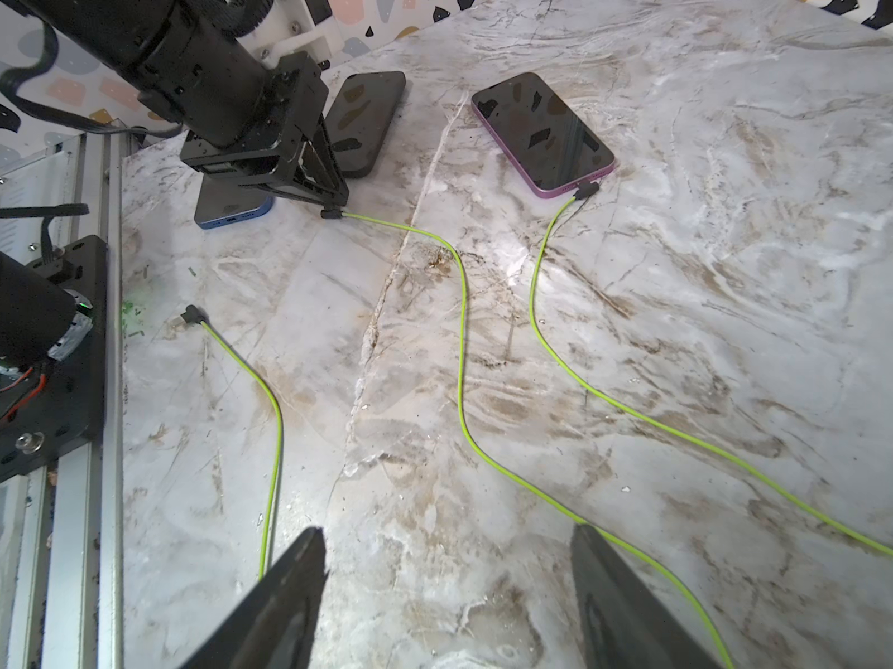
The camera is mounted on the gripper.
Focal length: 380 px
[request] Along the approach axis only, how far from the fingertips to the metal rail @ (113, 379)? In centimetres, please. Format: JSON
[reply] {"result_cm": 17}
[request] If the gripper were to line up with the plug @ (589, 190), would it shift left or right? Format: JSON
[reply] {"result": "right"}
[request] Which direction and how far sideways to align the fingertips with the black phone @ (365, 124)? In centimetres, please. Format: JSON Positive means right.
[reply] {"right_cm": -9}
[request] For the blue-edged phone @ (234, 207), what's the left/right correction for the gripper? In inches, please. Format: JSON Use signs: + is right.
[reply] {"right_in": -8}
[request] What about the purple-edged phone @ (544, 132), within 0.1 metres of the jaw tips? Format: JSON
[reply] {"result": false}
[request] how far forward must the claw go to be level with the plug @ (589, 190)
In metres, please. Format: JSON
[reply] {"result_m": 0.25}
